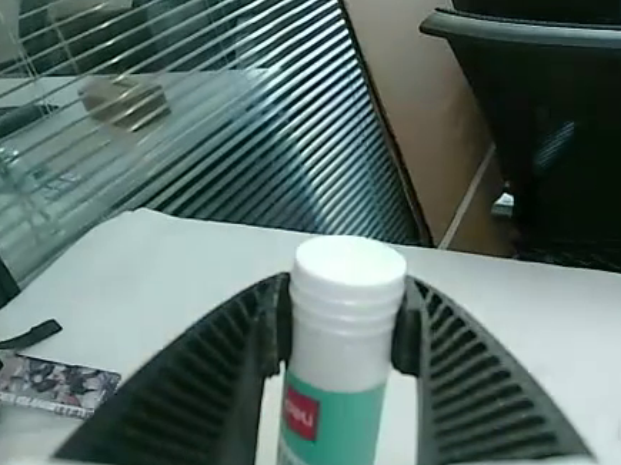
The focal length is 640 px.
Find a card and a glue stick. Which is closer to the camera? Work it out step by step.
Card: pixel (47, 382), depth ≈ 53.8 cm
Glue stick: pixel (339, 377), depth ≈ 13.2 cm
Compare the depths: 13.2 < 53.8
Closer to the camera: glue stick
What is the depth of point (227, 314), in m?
0.120
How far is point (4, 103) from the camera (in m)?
0.701
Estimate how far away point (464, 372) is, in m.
0.105
